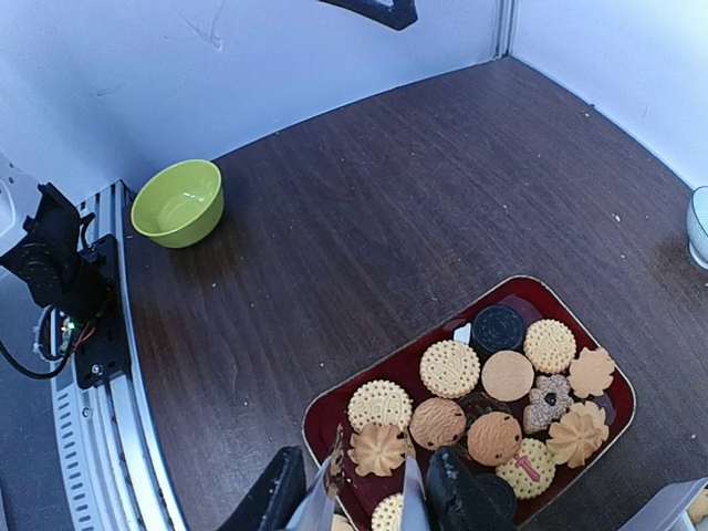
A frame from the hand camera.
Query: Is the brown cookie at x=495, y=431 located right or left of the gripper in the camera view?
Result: right
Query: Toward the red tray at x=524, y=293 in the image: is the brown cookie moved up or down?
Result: up
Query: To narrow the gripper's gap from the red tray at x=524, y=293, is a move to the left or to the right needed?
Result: right
